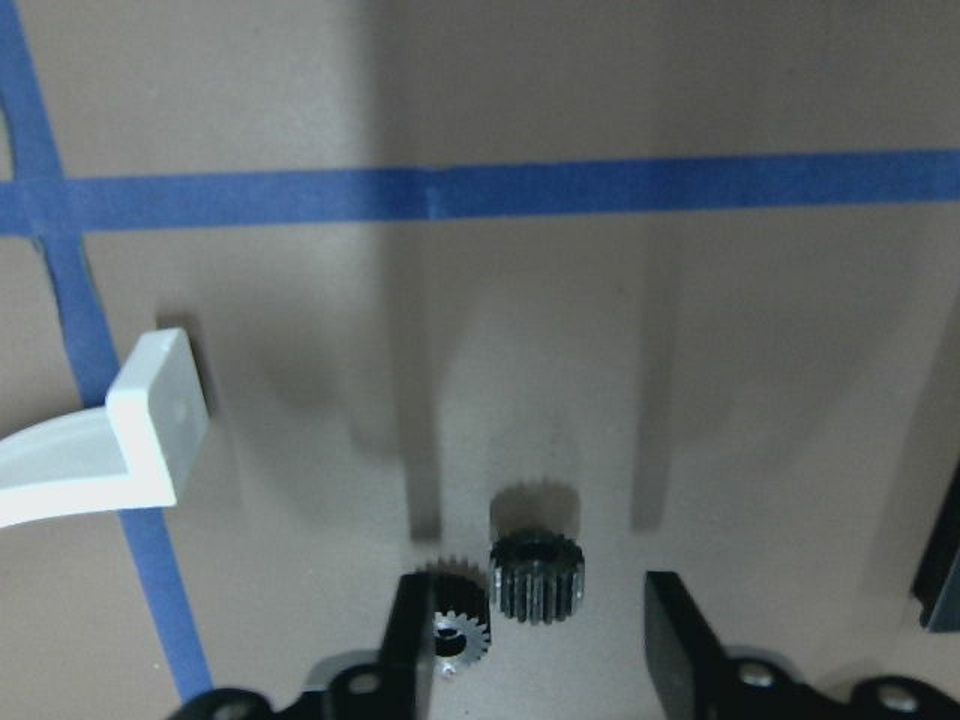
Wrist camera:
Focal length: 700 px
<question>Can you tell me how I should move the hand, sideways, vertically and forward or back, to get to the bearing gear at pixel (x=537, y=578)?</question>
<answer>left 0.1 cm; up 1.1 cm; back 0.6 cm</answer>
